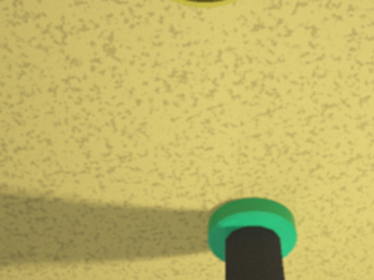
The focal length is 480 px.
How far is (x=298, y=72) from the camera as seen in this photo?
371 millimetres

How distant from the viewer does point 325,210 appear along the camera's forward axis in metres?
0.481

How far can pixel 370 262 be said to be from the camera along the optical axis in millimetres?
537

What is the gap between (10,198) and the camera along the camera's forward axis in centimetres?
49.0

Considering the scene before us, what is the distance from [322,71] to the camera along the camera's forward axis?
1.208 ft

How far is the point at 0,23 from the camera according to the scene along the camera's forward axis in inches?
14.12

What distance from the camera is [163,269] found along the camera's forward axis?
0.559 metres

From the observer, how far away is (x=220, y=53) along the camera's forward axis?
0.363 m
